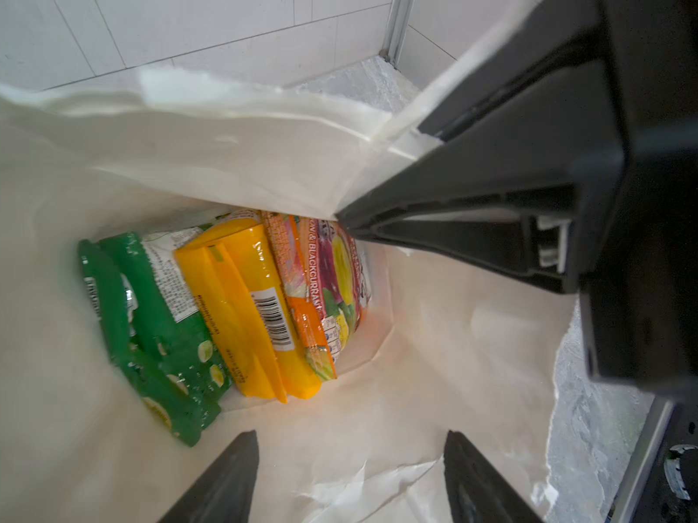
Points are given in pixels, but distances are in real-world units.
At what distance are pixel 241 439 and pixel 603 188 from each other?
0.11m

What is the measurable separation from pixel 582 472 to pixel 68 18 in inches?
29.07

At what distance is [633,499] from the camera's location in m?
0.30

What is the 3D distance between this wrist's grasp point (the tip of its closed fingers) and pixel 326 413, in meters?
0.14

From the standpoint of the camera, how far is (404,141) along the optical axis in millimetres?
91

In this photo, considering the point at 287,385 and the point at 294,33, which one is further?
the point at 294,33

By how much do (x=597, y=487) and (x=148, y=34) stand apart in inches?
29.09

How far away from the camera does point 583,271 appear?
88 millimetres

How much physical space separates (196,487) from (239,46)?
1.908ft

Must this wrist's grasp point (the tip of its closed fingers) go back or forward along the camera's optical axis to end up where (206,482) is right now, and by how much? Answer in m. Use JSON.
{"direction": "back", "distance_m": 0.024}

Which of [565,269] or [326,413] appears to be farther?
[326,413]

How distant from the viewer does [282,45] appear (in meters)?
0.54

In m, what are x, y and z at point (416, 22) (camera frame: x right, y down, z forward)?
(0.146, -0.475, 0.650)

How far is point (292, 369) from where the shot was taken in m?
0.21

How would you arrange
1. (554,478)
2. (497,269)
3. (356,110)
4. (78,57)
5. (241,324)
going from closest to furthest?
(356,110) → (497,269) → (241,324) → (554,478) → (78,57)

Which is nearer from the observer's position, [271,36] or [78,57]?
[78,57]

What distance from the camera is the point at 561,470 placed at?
0.987 feet

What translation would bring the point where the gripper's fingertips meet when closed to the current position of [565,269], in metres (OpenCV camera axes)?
(0.067, -0.053, -0.002)

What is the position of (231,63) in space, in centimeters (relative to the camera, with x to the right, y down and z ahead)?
(-19.2, -30.2, 49.8)

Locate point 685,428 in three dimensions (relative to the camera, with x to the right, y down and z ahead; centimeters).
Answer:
(39.6, 18.2, 33.1)

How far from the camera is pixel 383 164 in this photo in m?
0.09

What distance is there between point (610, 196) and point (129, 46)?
538 millimetres

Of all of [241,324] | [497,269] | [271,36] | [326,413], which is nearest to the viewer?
[497,269]

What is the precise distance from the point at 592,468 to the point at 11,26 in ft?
2.50

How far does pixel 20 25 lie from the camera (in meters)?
0.33

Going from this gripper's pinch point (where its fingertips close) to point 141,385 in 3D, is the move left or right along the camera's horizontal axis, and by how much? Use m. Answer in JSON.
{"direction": "left", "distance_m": 0.125}

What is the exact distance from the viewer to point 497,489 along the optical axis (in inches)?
2.57
